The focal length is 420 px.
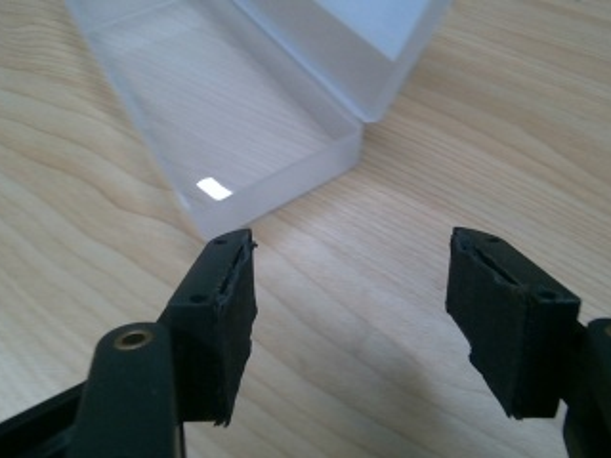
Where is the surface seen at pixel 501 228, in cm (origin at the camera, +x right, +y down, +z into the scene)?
(7.1, 0.0, 14.9)

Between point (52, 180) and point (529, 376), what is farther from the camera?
point (52, 180)

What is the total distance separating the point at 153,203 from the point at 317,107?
81 mm

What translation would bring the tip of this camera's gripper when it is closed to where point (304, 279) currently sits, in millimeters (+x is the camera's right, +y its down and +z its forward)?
(-12, 11, 30)

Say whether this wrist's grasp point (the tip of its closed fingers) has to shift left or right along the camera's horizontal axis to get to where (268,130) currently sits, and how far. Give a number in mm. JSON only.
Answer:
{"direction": "left", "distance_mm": 28}

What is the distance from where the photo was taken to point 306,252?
0.486 feet

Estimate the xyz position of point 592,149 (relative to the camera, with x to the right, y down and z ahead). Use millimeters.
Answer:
(118, -32, 166)

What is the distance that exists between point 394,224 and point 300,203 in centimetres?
3.6

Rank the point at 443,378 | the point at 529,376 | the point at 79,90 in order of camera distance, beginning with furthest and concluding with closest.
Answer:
1. the point at 79,90
2. the point at 443,378
3. the point at 529,376

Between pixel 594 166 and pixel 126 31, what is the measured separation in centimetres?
24.1

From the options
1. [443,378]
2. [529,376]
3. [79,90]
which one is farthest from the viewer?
[79,90]

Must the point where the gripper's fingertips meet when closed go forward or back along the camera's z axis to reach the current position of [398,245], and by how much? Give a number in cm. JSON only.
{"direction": "forward", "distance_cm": 3.5}

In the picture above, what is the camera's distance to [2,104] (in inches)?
8.03

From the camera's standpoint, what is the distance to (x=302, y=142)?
178 millimetres

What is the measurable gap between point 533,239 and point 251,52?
0.527 ft

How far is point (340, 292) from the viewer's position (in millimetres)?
139

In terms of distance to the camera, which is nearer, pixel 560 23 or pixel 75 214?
pixel 75 214

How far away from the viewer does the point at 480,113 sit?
0.592 feet

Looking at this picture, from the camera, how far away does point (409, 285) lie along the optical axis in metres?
0.139

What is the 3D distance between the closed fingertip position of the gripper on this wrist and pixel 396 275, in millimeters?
36

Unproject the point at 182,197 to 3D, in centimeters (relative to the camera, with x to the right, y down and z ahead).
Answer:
(-4.7, -1.2, 16.0)

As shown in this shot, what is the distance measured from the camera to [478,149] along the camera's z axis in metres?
0.169

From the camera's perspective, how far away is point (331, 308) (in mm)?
136

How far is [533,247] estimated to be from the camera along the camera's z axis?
0.144m

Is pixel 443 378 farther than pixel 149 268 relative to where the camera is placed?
No

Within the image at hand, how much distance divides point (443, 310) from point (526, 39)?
6.26 inches

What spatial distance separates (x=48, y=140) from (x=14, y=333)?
9.1 cm
